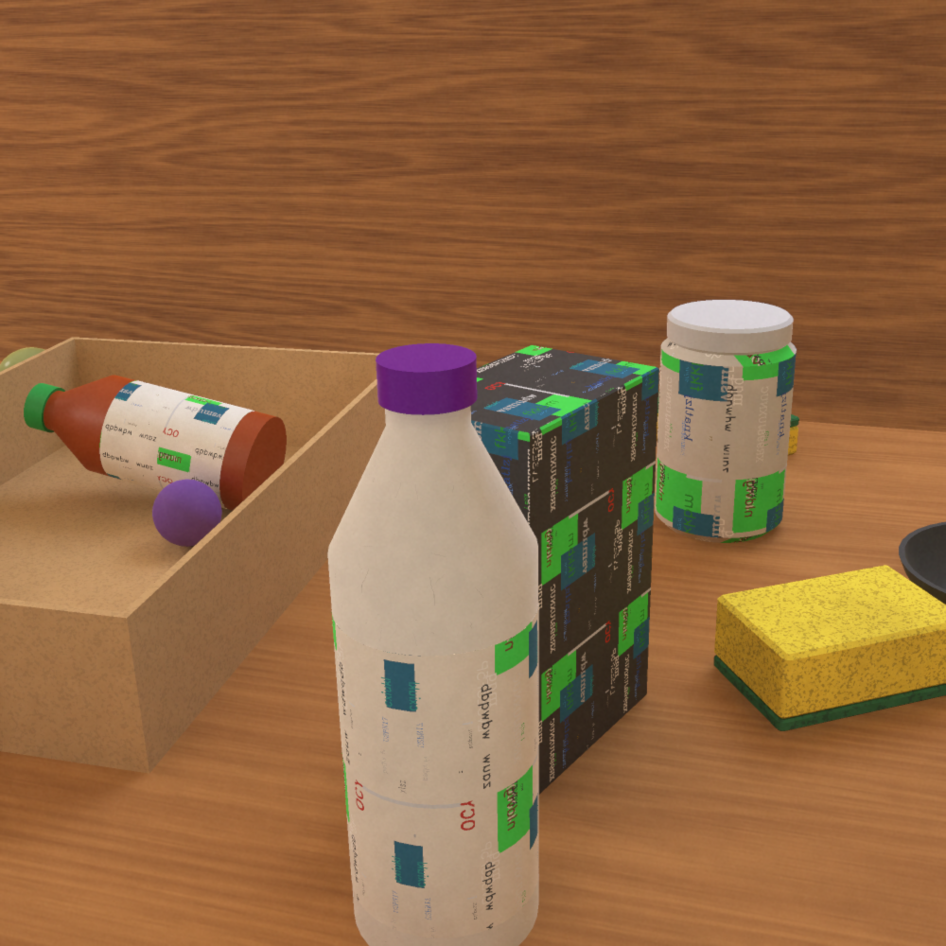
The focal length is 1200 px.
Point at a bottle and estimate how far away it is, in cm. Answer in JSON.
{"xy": [437, 671], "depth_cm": 35.9}
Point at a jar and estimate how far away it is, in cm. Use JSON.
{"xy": [724, 419], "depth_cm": 67.4}
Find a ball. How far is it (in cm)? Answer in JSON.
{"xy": [186, 512], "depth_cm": 69.0}
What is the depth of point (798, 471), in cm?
80.9
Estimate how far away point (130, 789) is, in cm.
50.0
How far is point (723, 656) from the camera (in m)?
0.57
